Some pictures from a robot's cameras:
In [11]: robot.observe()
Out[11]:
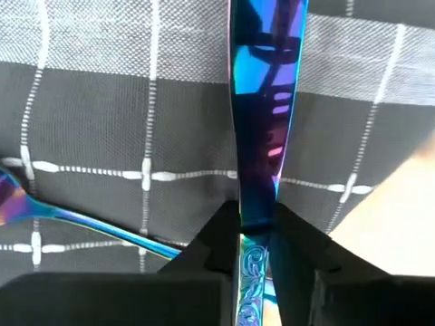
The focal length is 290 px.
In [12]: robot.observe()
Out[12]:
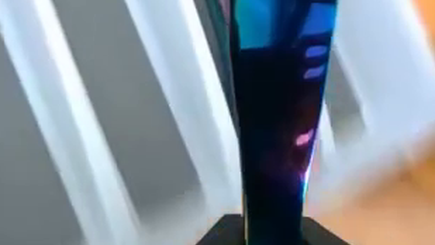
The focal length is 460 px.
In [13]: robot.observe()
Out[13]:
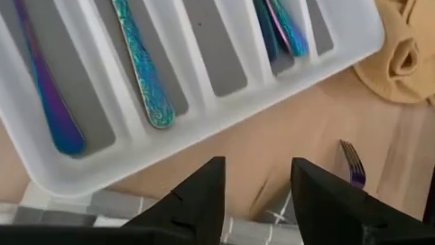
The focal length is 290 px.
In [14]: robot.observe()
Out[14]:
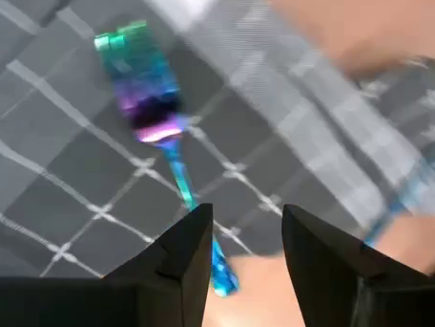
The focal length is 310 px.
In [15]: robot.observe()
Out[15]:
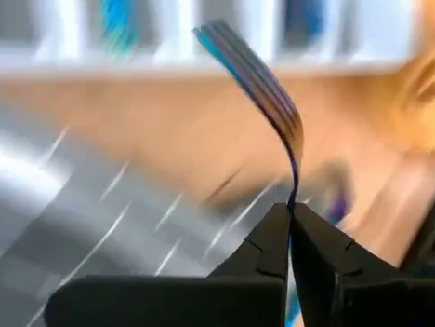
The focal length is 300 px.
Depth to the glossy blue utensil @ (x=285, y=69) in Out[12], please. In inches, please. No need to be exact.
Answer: 3 inches
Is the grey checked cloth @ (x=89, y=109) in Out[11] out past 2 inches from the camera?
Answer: Yep
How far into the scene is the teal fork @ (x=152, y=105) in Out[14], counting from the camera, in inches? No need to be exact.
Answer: 5 inches
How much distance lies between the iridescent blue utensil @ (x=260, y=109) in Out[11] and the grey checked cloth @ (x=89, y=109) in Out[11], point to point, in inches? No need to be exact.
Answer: 2 inches
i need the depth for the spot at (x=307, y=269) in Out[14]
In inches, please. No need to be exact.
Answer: 3 inches
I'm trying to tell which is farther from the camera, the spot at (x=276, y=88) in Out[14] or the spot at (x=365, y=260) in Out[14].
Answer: The spot at (x=276, y=88) in Out[14]
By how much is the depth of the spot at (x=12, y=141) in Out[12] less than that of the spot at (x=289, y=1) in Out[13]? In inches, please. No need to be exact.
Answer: 4 inches
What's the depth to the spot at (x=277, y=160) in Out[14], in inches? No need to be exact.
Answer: 7 inches
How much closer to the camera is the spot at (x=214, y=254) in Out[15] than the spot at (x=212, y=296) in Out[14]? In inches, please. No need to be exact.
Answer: 1 inch
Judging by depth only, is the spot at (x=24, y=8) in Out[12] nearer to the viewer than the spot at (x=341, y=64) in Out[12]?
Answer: Yep
